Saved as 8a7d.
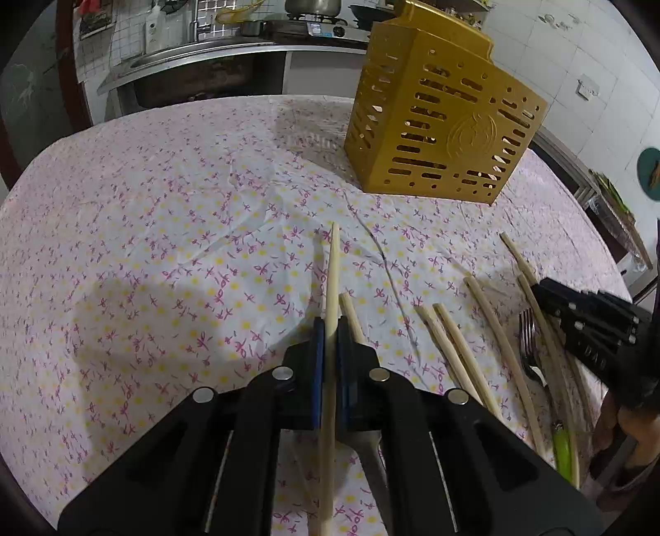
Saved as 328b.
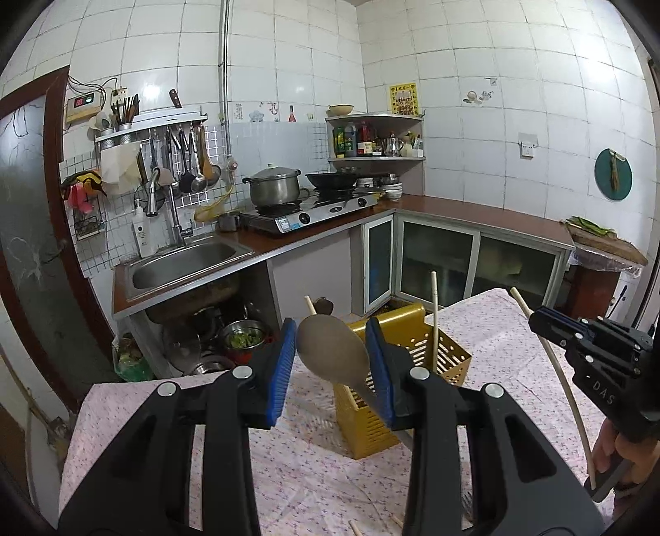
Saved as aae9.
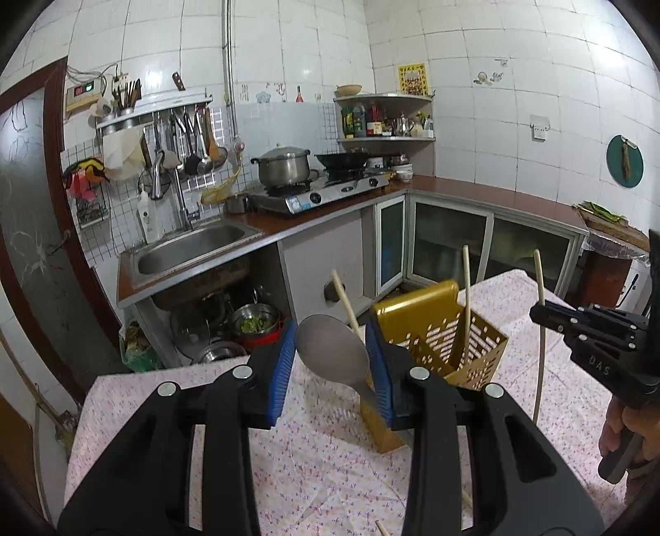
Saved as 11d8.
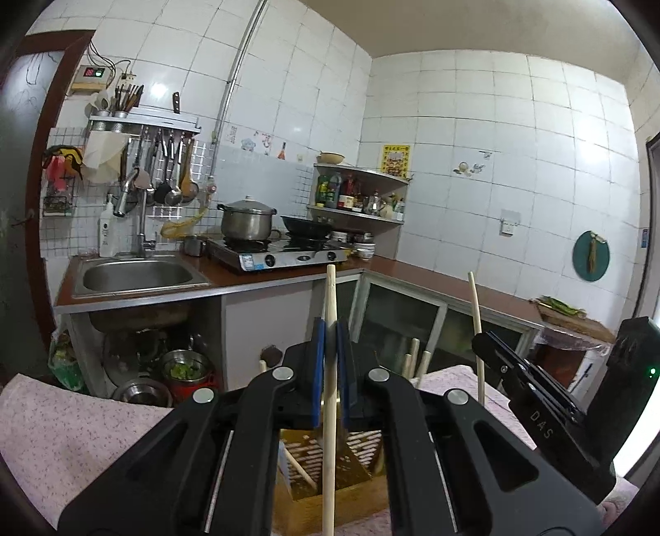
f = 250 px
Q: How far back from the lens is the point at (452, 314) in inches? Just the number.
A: 47.9
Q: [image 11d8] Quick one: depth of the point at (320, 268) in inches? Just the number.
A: 51.1
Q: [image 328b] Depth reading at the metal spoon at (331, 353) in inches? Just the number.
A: 4.3
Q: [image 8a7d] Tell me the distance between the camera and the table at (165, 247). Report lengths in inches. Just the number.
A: 5.2
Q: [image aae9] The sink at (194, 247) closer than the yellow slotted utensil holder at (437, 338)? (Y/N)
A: N
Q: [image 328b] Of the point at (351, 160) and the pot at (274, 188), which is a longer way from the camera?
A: point at (351, 160)
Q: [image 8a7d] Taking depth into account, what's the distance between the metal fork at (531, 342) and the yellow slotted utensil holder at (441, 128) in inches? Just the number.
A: 6.5
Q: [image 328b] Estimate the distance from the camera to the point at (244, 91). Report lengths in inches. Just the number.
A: 47.1
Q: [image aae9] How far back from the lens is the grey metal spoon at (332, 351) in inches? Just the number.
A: 4.6
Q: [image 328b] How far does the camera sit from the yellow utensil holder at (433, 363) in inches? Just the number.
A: 12.0
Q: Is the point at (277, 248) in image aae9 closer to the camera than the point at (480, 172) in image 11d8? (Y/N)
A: Y
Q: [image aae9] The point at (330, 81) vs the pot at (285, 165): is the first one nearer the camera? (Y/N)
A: N
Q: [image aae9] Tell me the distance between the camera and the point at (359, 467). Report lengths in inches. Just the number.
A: 8.7
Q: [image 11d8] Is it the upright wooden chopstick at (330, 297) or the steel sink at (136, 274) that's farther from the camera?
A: steel sink
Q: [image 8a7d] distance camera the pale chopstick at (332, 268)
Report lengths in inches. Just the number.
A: 5.4
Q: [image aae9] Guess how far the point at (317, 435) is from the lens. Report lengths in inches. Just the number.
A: 10.5
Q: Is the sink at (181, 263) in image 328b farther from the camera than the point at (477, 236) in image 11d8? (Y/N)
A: N
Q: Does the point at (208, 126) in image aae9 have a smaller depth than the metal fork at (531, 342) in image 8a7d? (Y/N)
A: N
